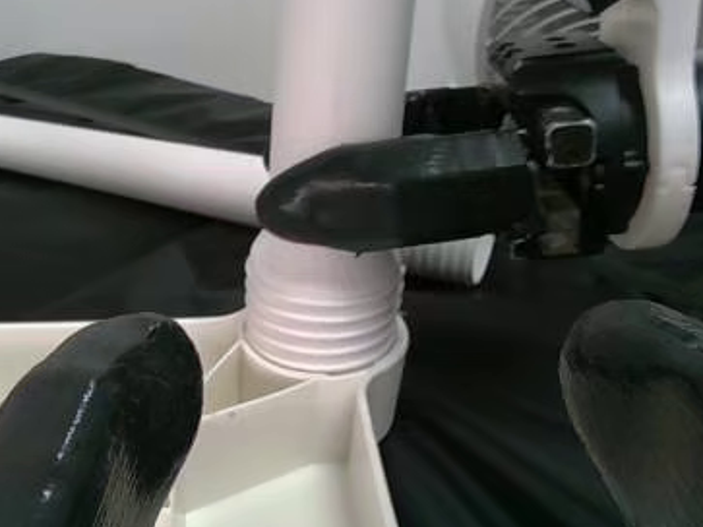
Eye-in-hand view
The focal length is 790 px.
Where in the image can you see any tall white plastic leg tube? Answer 'n/a' if you can't see it.
<349, 57>
